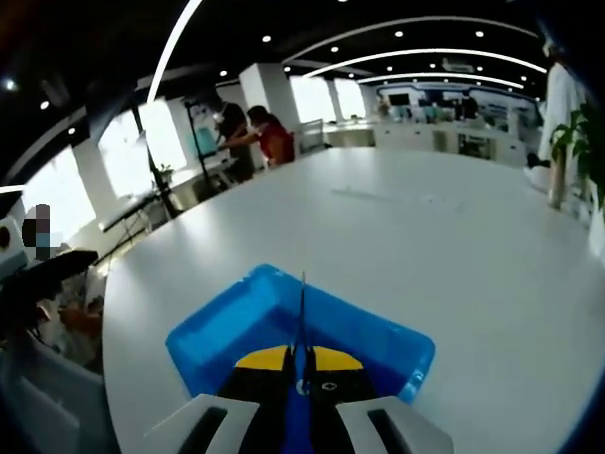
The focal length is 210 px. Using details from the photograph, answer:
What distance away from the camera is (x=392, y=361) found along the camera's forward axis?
119 millimetres

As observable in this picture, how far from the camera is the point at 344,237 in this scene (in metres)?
0.319

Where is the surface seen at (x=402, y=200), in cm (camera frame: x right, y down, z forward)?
(20.1, -5.6, 39.2)

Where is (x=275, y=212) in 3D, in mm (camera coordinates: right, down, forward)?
(-60, -32, 468)

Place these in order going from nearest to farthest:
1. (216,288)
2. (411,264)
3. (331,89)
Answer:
1. (411,264)
2. (216,288)
3. (331,89)

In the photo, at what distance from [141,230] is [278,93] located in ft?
11.236

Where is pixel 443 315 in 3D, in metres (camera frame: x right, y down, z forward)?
(0.137, 0.082, 0.159)

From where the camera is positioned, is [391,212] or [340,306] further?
[391,212]

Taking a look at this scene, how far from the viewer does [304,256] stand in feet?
0.977

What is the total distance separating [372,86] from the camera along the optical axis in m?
5.117

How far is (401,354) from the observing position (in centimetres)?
11.1

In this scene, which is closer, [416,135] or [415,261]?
[415,261]

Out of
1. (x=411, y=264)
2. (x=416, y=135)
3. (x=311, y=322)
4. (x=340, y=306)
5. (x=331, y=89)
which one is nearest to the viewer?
(x=340, y=306)

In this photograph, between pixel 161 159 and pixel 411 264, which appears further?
pixel 161 159

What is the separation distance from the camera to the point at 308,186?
1.925 ft

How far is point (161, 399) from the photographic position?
12.1cm

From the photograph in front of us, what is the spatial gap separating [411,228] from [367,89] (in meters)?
6.516

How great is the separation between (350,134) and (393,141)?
0.892m

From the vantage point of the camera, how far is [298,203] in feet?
1.590

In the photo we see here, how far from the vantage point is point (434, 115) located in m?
3.533

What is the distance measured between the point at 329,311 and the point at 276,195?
461 mm

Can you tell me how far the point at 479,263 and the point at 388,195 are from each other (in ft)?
0.847

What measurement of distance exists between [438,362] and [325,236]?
24.4cm
